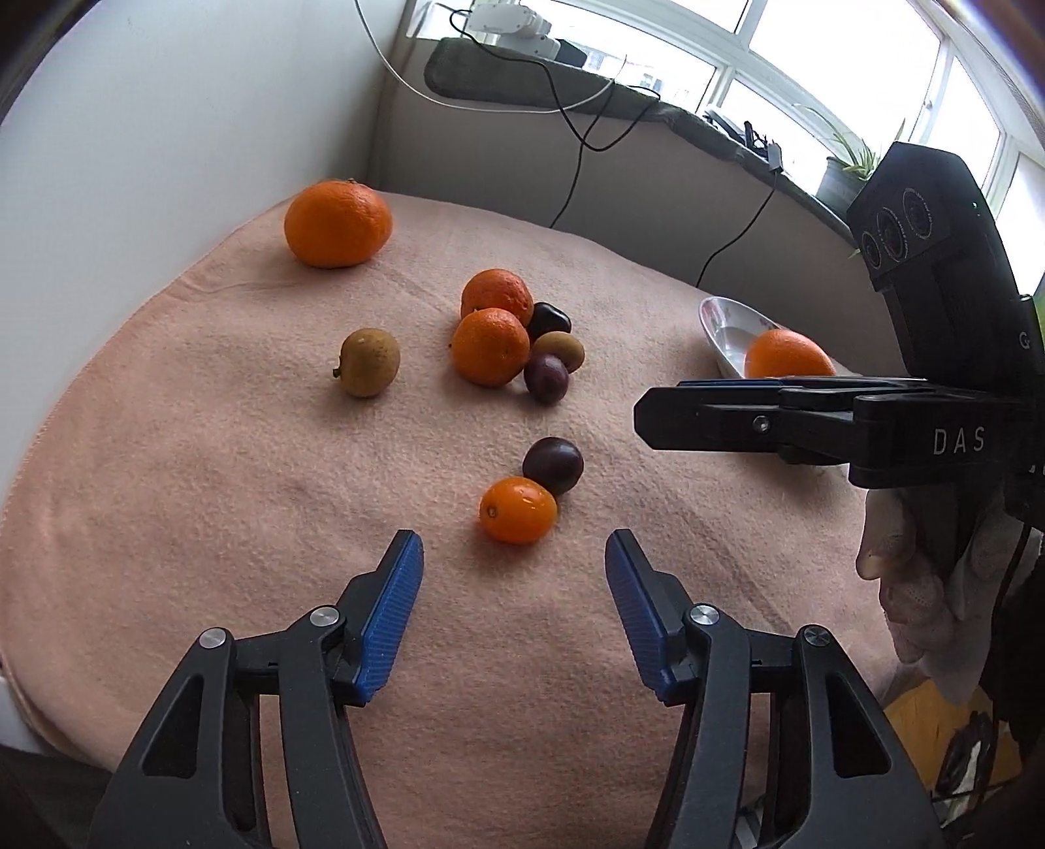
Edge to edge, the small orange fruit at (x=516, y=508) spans 0.025 meters.
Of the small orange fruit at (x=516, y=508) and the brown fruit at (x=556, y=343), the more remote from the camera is the brown fruit.
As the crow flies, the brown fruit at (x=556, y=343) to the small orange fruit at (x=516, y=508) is 0.107 meters.
